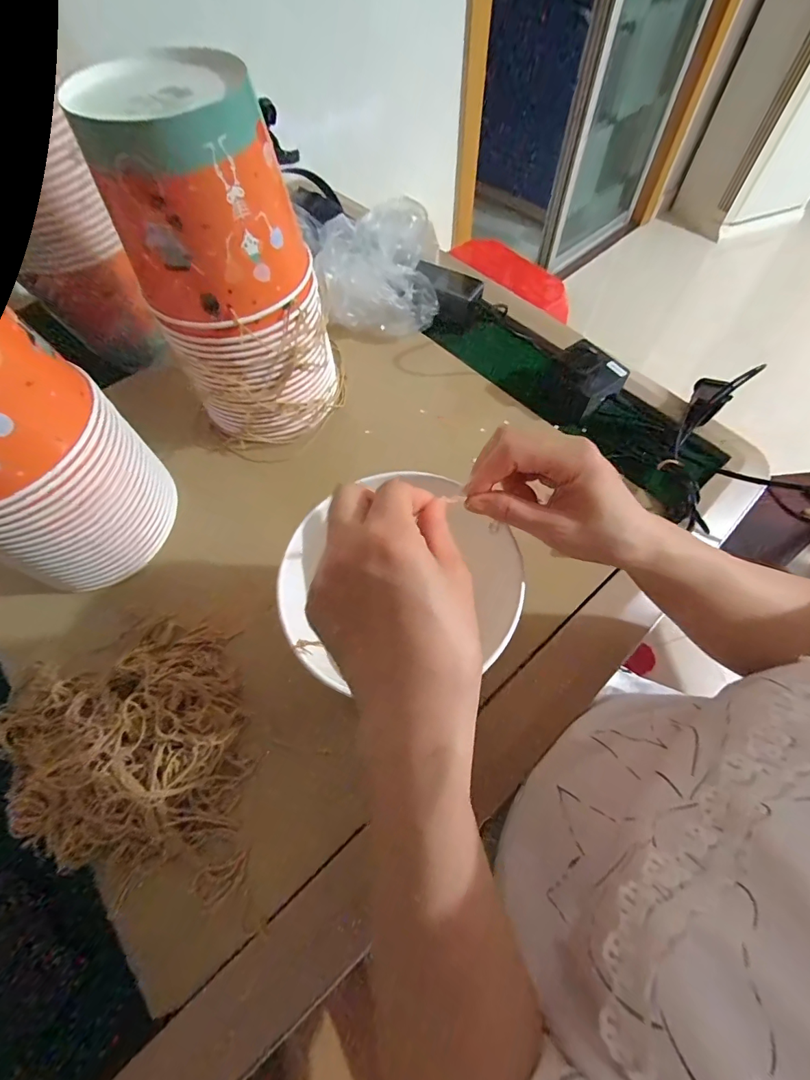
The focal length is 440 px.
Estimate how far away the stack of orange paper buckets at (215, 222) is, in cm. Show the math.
Endpoints: (140, 54), (308, 432)
Real size: about 40.0 cm
Size in the image = sqrt((308 - 140)^2 + (432 - 54)^2) = 414 px
Depth = focal length * real size / size in the image = 440 * 40.0 / 414 = 42.5 cm
